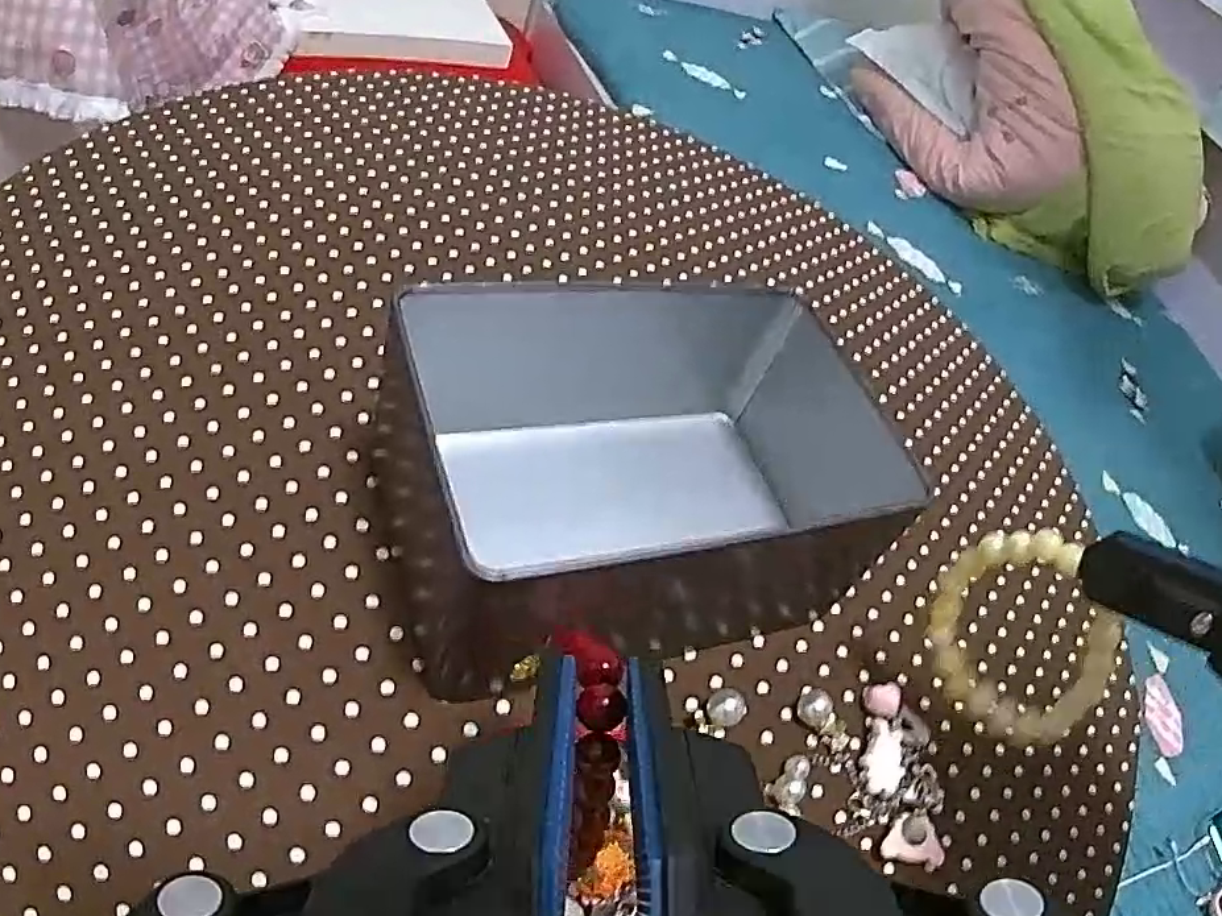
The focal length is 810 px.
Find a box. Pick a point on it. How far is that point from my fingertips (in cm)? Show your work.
Where the fingertips would meet: pixel (596, 684), depth ≈ 13.1 cm
Box: pixel (637, 464), depth ≈ 28.9 cm
Forward = object depth - fingertip depth = 28.9 - 13.1 = 15.8 cm
Right of the fingertips ≈ 1.4 cm
Down from the fingertips ≈ -3.8 cm
Total distance = √(forward² + right² + down²) = √(15.8² + 1.4² + (-3.8)²) = 16.3 cm
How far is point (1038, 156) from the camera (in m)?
1.126
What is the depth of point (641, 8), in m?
1.421
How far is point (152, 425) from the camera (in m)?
0.240
